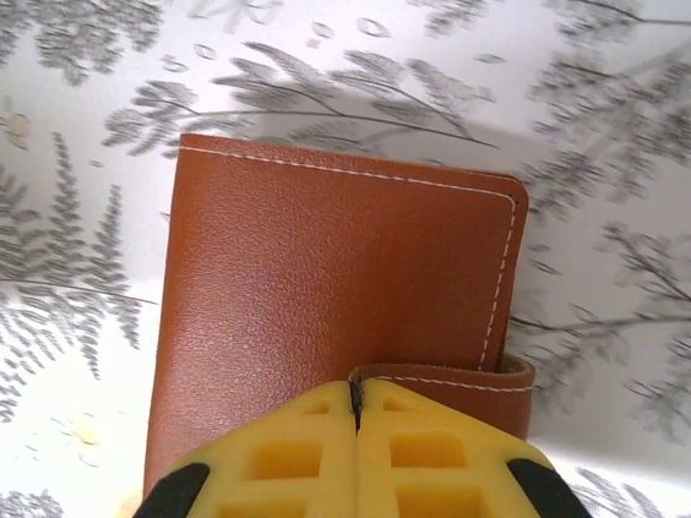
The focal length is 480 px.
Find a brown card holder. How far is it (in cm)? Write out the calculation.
Location: (320, 267)
Edges: (162, 312), (502, 348)
Size in pixels = √((502 - 162)² + (348 - 312)²) = 342 px
True size ≈ 7.7 cm
Depth = focal length · true size / size in pixels = 480 · 7.7 / 342 = 10.8 cm
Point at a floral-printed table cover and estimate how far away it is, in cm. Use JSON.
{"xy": [565, 59], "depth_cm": 10.4}
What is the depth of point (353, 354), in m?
0.102
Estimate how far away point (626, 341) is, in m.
0.103
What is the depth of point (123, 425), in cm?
14.7
